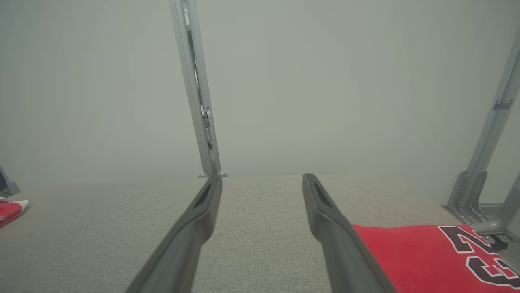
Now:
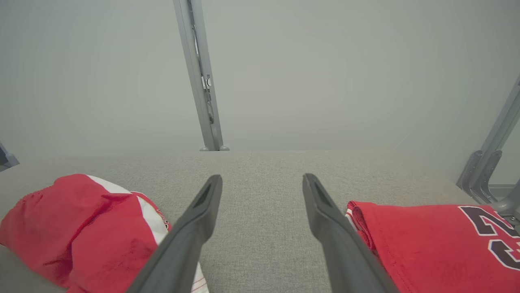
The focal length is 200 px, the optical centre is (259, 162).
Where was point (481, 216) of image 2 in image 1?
[459, 235]
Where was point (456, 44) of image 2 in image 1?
[432, 76]
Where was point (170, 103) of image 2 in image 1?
[171, 132]
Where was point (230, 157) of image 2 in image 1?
[227, 183]
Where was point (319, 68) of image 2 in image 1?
[309, 100]
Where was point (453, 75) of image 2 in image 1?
[433, 103]
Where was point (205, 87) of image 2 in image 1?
[204, 114]
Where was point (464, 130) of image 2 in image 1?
[449, 152]
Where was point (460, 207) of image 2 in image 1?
[439, 227]
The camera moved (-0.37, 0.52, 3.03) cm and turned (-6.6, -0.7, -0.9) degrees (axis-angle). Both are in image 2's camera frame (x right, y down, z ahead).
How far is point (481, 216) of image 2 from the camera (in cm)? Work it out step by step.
Same point in image 1: (459, 235)
Lens distortion: too large to triangulate
Estimated depth ≈ 22.8 cm
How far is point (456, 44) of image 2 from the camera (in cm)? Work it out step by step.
Same point in image 1: (432, 76)
Lens distortion: too large to triangulate
Estimated depth ≈ 53.9 cm
